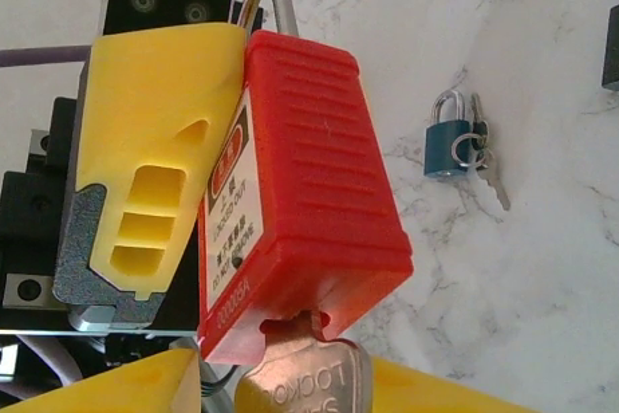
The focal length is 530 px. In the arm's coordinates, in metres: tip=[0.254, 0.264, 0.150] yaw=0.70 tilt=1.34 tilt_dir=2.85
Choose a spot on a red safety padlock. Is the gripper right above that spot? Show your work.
Red safety padlock: pixel (304, 183)
Where the gripper would land: right of the image
Offset right in the image ≈ 0.035 m, after correcting for the viewing angle (in raw pixels, the point is left of the landing spot)
Offset up in the image ≈ 0.019 m
Image right, in the arm's axes = (cos(yaw), sin(yaw)) = (cos(0.70), sin(0.70)) = (0.765, 0.644)
Image up, in the arm's axes = (-sin(yaw), cos(yaw)) = (-0.644, 0.765)
Move = offset right × image right + offset up × image up = 0.035 × (0.765, 0.644) + 0.019 × (-0.644, 0.765) = (0.015, 0.037) m
Goal = tip + move = (0.254, 0.264) + (0.015, 0.037) = (0.269, 0.301) m
Length of the move = √(0.015² + 0.037²) = 0.040 m
Lined up (within 0.02 m)? 0.040 ≥ 0.02, so no
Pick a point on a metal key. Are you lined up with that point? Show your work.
Metal key: pixel (307, 404)
Where the gripper would land: right of the image
Offset right in the image ≈ 0.018 m, after correcting for the viewing angle (in raw pixels, the point is left of the landing spot)
Offset up in the image ≈ -0.007 m
Image right, in the arm's axes = (cos(yaw), sin(yaw)) = (cos(0.70), sin(0.70)) = (0.765, 0.644)
Image up, in the arm's axes = (-sin(yaw), cos(yaw)) = (-0.644, 0.765)
Move = offset right × image right + offset up × image up = 0.018 × (0.765, 0.644) + (-0.007) × (-0.644, 0.765) = (0.018, 0.006) m
Goal = tip + move = (0.254, 0.264) + (0.018, 0.006) = (0.272, 0.270) m
Length of the move = √(0.018² + 0.006²) = 0.019 m
Lined up (within 0.02 m)? 0.019 < 0.02, so yes
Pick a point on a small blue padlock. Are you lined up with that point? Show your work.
Small blue padlock: pixel (449, 148)
Where the gripper would land: right of the image
Offset right in the image ≈ -0.067 m
Offset up in the image ≈ 0.118 m
Image right, in the arm's axes = (cos(yaw), sin(yaw)) = (cos(0.70), sin(0.70)) = (0.765, 0.644)
Image up, in the arm's axes = (-sin(yaw), cos(yaw)) = (-0.644, 0.765)
Move = offset right × image right + offset up × image up = -0.067 × (0.765, 0.644) + 0.118 × (-0.644, 0.765) = (-0.127, 0.047) m
Goal = tip + move = (0.254, 0.264) + (-0.127, 0.047) = (0.127, 0.311) m
Length of the move = √((-0.127)² + 0.047²) = 0.135 m
Lined up (within 0.02 m)? 0.135 ≥ 0.02, so no
